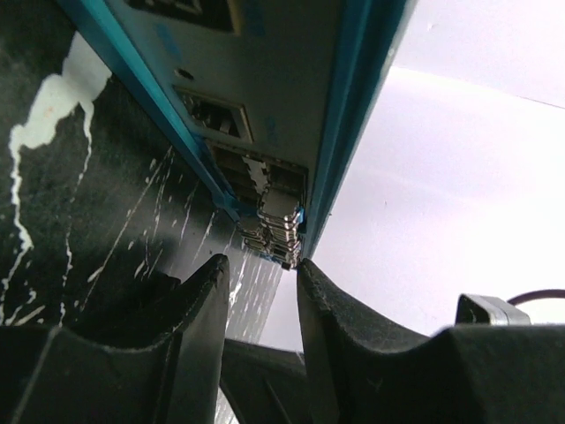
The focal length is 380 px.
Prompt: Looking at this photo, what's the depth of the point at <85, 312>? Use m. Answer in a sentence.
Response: I'd say 0.081m.

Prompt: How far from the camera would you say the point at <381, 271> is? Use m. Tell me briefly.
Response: Close to 0.765m.

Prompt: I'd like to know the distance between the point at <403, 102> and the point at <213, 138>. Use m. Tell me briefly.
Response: Best guess: 0.754m.

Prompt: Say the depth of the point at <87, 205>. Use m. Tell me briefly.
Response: Roughly 0.070m from the viewpoint.

